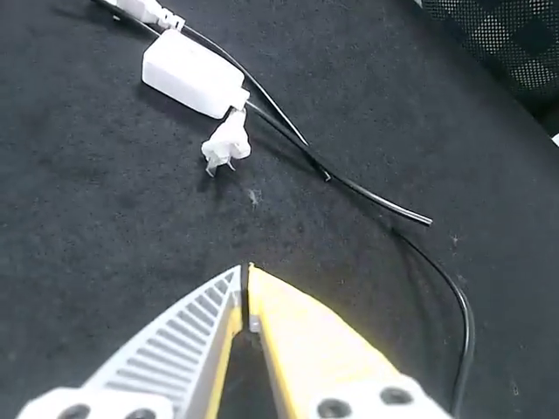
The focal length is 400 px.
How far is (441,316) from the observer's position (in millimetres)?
229

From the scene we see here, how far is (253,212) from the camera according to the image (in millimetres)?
209

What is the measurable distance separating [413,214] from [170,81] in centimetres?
15.9

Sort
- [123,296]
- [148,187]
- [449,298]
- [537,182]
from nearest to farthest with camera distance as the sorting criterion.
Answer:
[123,296] → [148,187] → [449,298] → [537,182]

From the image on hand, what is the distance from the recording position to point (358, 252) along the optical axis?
0.737 feet

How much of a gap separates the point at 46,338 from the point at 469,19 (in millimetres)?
489

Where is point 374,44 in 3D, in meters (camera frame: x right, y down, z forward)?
(0.085, -0.132, 0.325)

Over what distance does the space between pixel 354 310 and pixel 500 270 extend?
12.5 cm

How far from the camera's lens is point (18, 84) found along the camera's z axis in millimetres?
189

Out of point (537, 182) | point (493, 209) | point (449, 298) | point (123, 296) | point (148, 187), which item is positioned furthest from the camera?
point (537, 182)

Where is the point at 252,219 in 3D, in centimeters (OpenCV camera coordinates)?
(-0.9, 0.8, 20.7)

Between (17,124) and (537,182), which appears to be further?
(537,182)

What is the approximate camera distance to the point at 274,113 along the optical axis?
0.803 ft

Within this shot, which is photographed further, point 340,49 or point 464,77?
point 464,77

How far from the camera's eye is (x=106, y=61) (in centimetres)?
21.4

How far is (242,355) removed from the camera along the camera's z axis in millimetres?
174

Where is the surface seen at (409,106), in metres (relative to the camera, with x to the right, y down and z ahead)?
(0.107, -0.076, 0.306)

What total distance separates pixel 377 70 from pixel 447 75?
8.2 cm

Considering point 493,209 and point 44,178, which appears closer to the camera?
point 44,178

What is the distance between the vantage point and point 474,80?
0.366 metres

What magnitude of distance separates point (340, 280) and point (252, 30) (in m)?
0.177

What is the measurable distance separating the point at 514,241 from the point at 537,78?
270mm

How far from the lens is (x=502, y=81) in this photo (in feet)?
1.543
